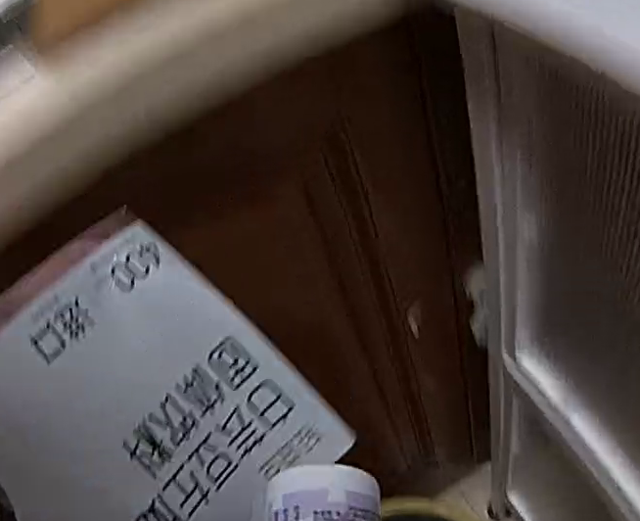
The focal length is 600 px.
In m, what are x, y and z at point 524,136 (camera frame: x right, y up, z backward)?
(0.092, 0.061, -0.262)

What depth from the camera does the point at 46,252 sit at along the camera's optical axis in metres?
0.27

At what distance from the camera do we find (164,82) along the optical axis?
0.24m

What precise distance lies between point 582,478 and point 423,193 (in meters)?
0.22

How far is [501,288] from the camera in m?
0.35

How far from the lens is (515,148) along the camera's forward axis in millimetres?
273

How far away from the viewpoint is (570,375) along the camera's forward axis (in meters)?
0.35

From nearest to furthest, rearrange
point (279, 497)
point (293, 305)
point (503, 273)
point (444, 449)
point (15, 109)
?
point (279, 497) → point (15, 109) → point (503, 273) → point (293, 305) → point (444, 449)

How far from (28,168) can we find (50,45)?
3.06 inches

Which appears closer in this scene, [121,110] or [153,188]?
[121,110]

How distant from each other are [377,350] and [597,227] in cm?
24.9

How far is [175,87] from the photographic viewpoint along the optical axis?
242mm

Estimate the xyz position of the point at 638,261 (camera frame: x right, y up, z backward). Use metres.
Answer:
(0.135, 0.007, -0.231)

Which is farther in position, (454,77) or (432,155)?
(432,155)

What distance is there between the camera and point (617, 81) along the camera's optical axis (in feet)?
0.50

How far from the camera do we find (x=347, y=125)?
0.32 m

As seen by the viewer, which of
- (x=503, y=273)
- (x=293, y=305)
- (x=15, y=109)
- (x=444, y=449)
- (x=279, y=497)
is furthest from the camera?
(x=444, y=449)

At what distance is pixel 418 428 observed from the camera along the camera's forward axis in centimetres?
59.0

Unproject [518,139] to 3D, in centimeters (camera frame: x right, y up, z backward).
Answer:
(9.0, 6.0, -26.6)

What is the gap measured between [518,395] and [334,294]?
0.522 ft

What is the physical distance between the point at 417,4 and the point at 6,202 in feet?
0.67

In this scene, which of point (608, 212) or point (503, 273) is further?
point (503, 273)

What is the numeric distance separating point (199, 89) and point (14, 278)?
0.13 meters
